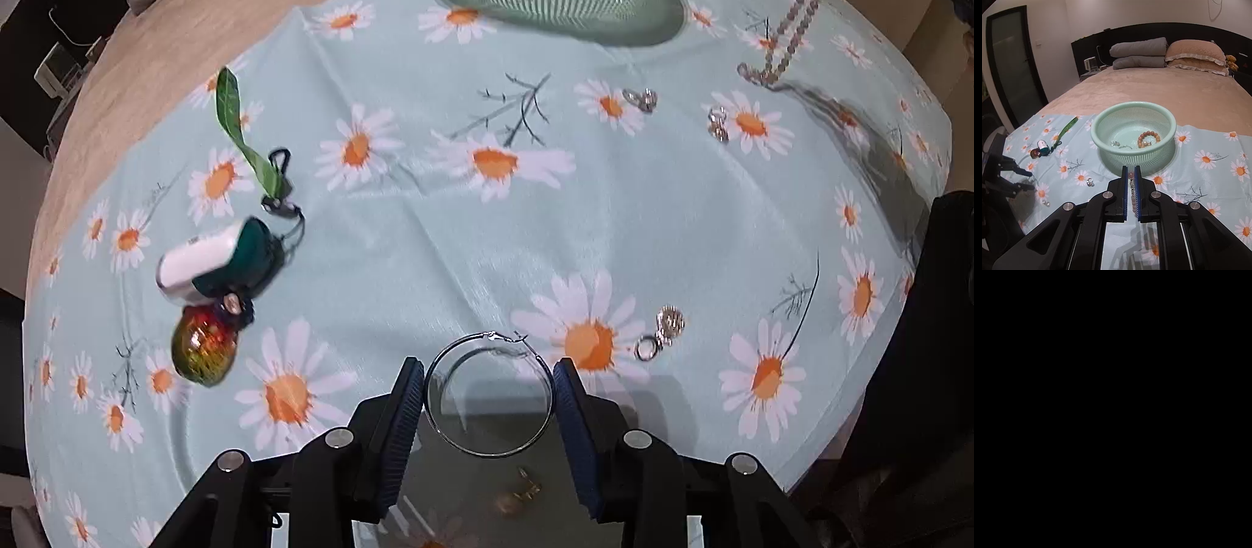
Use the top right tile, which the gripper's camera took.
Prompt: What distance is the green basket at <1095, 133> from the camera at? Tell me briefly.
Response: Seen from the camera, the green basket at <1095, 133> lies at a depth of 30.0 cm.

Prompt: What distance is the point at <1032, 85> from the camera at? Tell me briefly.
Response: Seen from the camera, the point at <1032, 85> lies at a depth of 148.5 cm.

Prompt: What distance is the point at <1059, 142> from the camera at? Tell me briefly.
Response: Seen from the camera, the point at <1059, 142> lies at a depth of 43.0 cm.

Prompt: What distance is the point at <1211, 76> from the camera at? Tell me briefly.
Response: Seen from the camera, the point at <1211, 76> lies at a depth of 78.1 cm.

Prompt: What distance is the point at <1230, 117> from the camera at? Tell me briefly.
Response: Seen from the camera, the point at <1230, 117> lies at a depth of 34.8 cm.

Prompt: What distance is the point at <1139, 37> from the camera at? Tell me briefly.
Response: Seen from the camera, the point at <1139, 37> lies at a depth of 132.5 cm.

